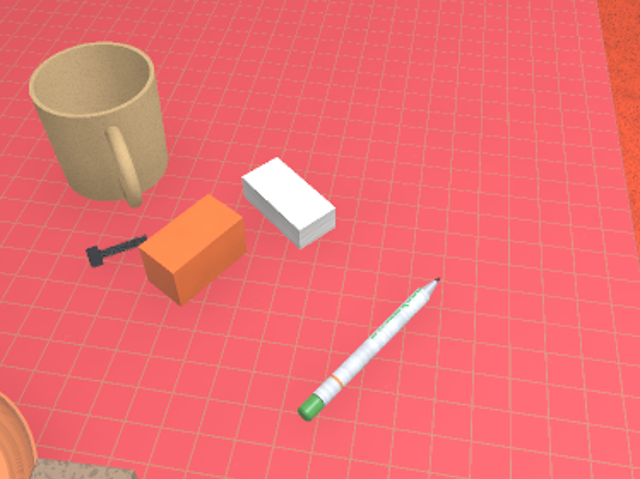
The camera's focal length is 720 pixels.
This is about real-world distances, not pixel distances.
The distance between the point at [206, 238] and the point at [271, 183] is 7.4cm.
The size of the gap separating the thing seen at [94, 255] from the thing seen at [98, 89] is 1.8cm.
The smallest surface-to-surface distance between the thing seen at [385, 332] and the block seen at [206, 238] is 10.5cm.
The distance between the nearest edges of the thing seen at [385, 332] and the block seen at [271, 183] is 7.7cm.
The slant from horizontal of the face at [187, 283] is 90°.
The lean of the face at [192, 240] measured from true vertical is 90°.
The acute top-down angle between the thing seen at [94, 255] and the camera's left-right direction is 26°.
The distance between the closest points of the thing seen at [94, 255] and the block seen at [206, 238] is 2.0cm.
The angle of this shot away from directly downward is 40°.
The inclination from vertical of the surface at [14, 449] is 59°.
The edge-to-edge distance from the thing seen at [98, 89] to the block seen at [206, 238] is 2.8cm.
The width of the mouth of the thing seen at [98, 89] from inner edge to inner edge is 7.7cm.
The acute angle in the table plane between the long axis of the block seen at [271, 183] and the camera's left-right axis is 50°.
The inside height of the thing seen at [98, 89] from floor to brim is 7.4cm.
